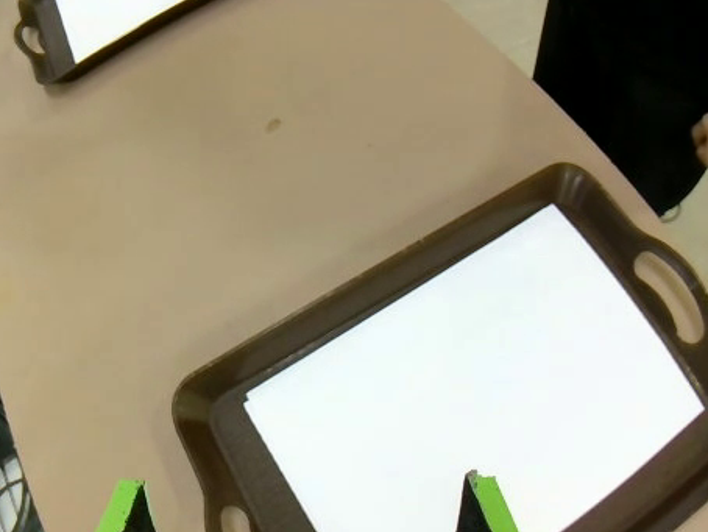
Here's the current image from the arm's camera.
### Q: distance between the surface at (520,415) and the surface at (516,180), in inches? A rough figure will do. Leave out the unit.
8

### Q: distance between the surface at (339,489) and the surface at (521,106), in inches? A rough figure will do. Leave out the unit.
15

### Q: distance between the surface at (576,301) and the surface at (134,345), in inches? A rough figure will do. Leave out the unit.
15

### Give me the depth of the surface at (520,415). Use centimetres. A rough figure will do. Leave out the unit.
39

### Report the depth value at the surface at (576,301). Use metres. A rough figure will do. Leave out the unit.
0.42

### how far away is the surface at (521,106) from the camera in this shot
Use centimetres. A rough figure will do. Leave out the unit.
51

